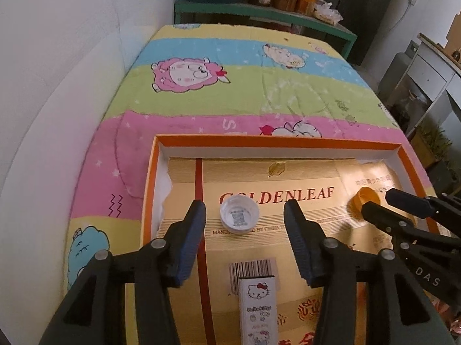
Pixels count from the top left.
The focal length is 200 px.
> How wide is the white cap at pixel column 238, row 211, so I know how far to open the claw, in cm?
approximately 3cm
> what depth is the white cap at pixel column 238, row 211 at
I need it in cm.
approximately 15cm
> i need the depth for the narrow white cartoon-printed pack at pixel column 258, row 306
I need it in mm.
approximately 105mm
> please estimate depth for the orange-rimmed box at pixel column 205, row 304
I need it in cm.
approximately 11cm
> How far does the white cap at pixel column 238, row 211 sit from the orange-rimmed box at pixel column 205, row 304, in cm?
approximately 8cm
